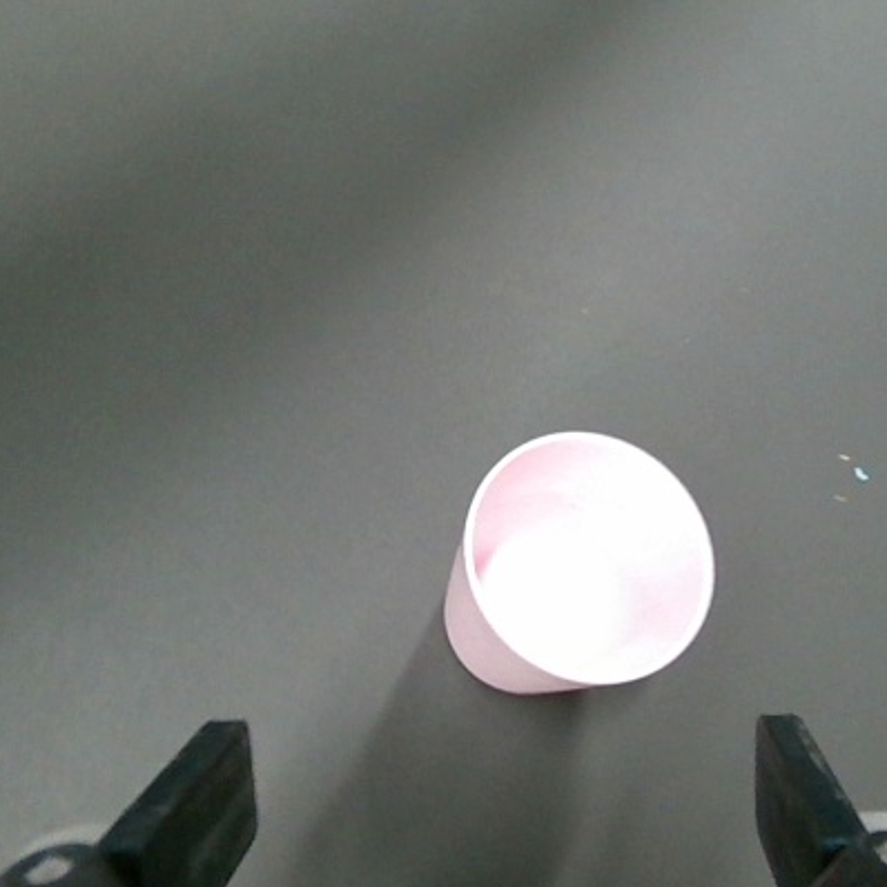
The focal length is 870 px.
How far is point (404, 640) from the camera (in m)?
0.305
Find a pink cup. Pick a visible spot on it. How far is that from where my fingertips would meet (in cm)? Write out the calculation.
Where the fingertips would meet: pixel (508, 774), depth: about 16.4 cm
Pink cup: pixel (582, 578), depth: about 31.6 cm
Forward = object depth - fingertip depth = 31.6 - 16.4 = 15.2 cm
Right of the fingertips: about 1.8 cm
Down from the fingertips: about -1.5 cm
Total distance = sqrt(forward^2 + right^2 + down^2) = sqrt(15.2^2 + 1.8^2 + (-1.5)^2) = 15.4 cm
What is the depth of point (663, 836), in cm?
30.6
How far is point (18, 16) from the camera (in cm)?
35.9
